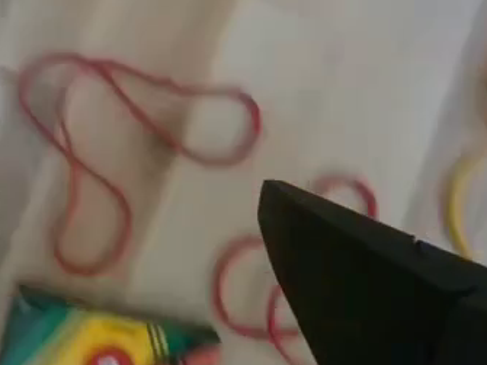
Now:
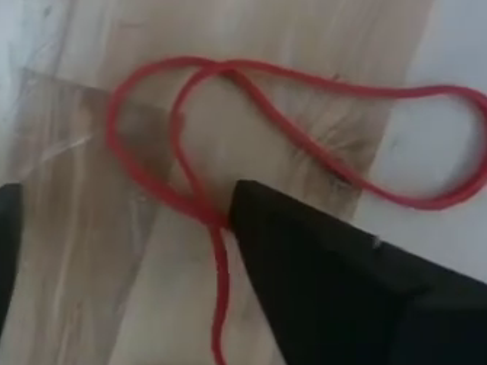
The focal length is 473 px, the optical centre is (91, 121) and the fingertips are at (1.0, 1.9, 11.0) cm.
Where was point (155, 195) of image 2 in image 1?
[45, 145]
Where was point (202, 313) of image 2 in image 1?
[55, 216]
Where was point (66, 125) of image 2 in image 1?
out of view
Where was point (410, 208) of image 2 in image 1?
[207, 165]
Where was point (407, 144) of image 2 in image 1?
[206, 124]
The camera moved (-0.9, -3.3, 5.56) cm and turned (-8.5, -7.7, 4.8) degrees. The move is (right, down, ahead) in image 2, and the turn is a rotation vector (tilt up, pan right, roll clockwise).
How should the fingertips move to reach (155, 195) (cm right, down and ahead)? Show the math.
In image 1: (45, 145)
Lens distortion: small
Without the rotation = (45, 145) rotated by (8.5, 7.7, -4.8) degrees = (108, 76)
Parallax in y = 76 - 195 = -119 px
Pixels from centre = 76 - 121 = -45 px
Depth = (focal length * move down - pixels from centre * move ahead) / parallax = (473 * (-3.3) - (-45) * 5.56) / (-119) = (-1560.9 - (-250.2)) / (-119) = -1310.7 / (-119) = 11.0 cm
Right of the camera = (x - centre x) * depth / focal length = (155 - 91) * 11.0 / 473 = 1.5 cm
Down from the camera = (y - centre y) * depth / focal length = (195 - 121) * 11.0 / 473 = 1.7 cm
From the fingertips = (right, down, depth) - fingertips = (1.5, 1.7, 11.0) - (1.0, 1.9, 11.0) = (0.5, -0.2, 0.0) cm
Between the fingers? yes
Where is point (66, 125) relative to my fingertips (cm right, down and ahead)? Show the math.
In image 1: out of view, so can't triangulate
Depth by eye ≈ 11.0 cm
Right of the camera = (x - centre x) * depth / focal length = (66 - 91) * 11.0 / 473 = -0.6 cm
Down from the camera = (y - centre y) * depth / focal length = (125 - 121) * 11.0 / 473 = 0.1 cm
From the fingertips = (right, down, depth) - fingertips = (-0.6, 0.1, 11.0) - (1.0, 1.9, 11.0) = (-1.6, -1.8, 0.0) cm
Between the fingers? maybe
